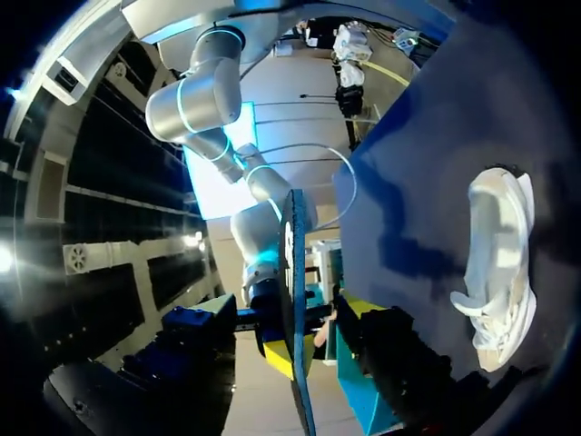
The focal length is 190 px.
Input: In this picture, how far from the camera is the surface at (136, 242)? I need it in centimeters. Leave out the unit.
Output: 349.5
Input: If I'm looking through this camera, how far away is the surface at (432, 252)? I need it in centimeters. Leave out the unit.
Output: 32.5
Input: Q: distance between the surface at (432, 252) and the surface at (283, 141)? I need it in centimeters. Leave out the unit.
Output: 208.5
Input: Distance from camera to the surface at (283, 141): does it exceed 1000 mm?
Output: Yes.
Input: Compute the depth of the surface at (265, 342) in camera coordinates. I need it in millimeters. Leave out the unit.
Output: 151
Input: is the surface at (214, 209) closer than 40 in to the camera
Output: No.
